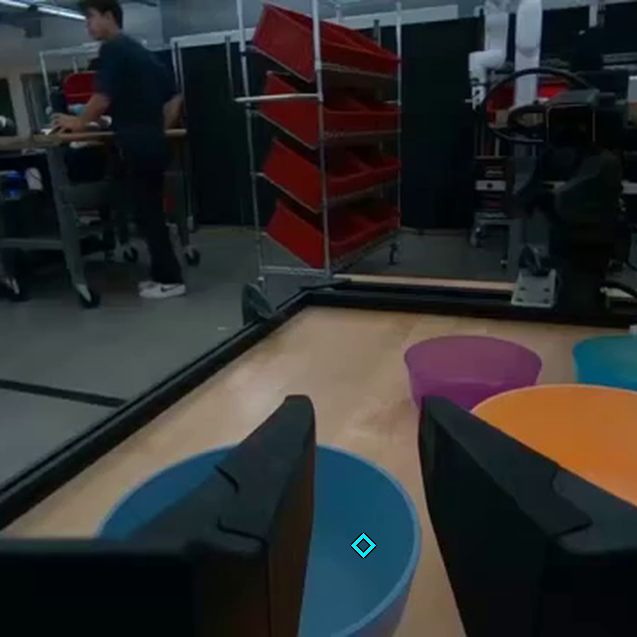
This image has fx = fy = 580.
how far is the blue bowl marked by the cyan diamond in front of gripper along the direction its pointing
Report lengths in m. In the pointing direction, the distance still to close between the jaws and the blue bowl marked by the cyan diamond is 0.153 m.
